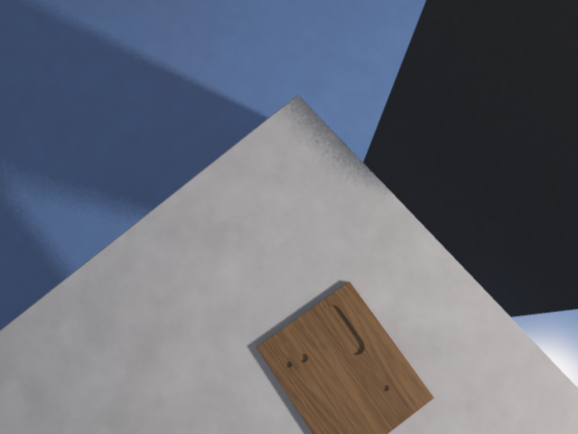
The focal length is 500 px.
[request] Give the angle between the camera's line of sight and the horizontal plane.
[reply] 76°.
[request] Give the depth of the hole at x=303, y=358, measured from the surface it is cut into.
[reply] 0.004 m.
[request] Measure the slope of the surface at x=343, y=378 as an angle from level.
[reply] 0°.
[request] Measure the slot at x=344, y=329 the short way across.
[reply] 0.021 m.
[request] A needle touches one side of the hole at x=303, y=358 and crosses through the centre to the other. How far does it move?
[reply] 0.011 m.
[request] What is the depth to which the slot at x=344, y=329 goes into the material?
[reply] 0.005 m.
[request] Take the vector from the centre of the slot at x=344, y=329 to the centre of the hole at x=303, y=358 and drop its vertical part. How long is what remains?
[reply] 0.064 m.
